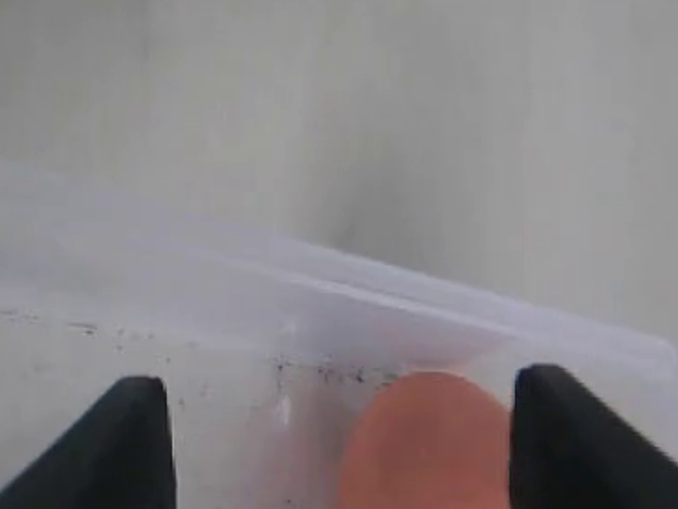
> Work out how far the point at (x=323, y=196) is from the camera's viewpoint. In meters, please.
0.216 m
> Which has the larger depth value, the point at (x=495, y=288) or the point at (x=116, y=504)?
the point at (x=495, y=288)
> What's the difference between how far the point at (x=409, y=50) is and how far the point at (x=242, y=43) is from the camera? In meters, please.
0.038 m
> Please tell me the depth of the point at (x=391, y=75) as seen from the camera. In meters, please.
0.238 m
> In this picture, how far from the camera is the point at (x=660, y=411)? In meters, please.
0.297 m
